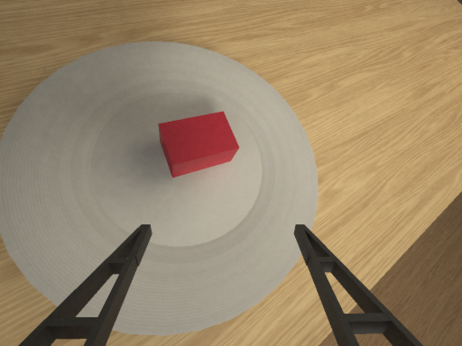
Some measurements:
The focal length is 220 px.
By how much, and which way, is the plate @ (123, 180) off to the side of the gripper?
It's 81 mm left.

Of pixel (122, 182) and the block, which do my fingertips lie closer to?
The block is closer.

is pixel (364, 253) more right than the gripper fingers
(yes/no)
yes

Gripper vs pixel (364, 253) in the camera picture: move up or move down to point straight at it?
In the picture, down.

How far is pixel (101, 212) displaced sideways from the gripper fingers?
From here, 91 mm left.

remaining gripper advance to the plate?
Roughly 62 mm ahead of the tips.

If the end effector travels 23 mm straight along where it's pointed, does it stop short of pixel (364, 253)? (yes/no)
yes

